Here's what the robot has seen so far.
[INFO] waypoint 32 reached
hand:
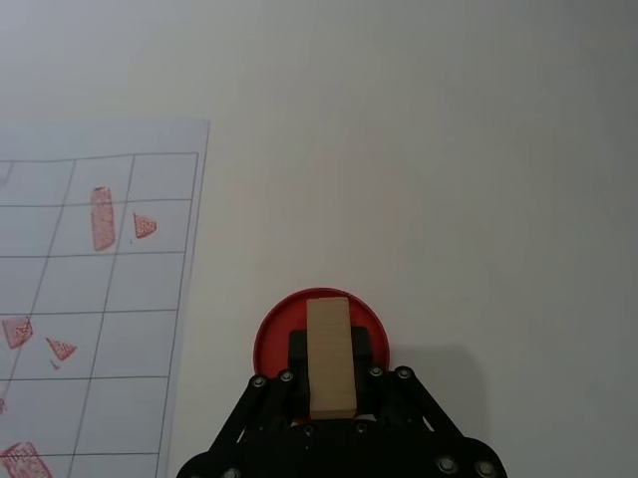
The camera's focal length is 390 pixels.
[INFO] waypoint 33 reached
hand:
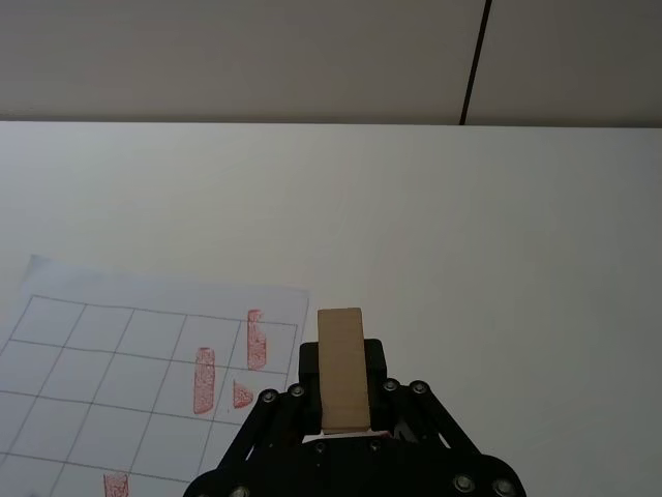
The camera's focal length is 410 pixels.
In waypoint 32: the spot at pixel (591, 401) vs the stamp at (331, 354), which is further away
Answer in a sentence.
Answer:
Of the spot at pixel (591, 401) and the stamp at (331, 354), the more distant from the viewpoint is the spot at pixel (591, 401).
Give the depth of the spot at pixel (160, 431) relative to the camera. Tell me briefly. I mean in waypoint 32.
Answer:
The spot at pixel (160, 431) sits 18.4 centimetres from the camera.
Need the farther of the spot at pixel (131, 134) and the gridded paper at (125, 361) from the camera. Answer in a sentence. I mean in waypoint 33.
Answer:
From the camera's viewpoint, the farther of the spot at pixel (131, 134) and the gridded paper at (125, 361) is the spot at pixel (131, 134).
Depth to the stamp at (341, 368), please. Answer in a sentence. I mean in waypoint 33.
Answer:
The z-distance from the camera to the stamp at (341, 368) is 16.1 centimetres.
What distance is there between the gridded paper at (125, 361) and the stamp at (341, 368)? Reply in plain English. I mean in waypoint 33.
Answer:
Straight-line distance, the gridded paper at (125, 361) to the stamp at (341, 368): 17.6 centimetres.
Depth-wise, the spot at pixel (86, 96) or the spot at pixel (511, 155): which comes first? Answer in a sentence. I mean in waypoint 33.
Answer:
When the spot at pixel (86, 96) and the spot at pixel (511, 155) are compared by distance to the camera, the closer is the spot at pixel (511, 155).
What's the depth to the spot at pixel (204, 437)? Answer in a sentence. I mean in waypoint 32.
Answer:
The camera sees the spot at pixel (204, 437) at a depth of 18.4 centimetres.
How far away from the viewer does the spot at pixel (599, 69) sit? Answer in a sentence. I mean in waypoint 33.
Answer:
By my estimate, the spot at pixel (599, 69) is 31.5 centimetres from the camera.
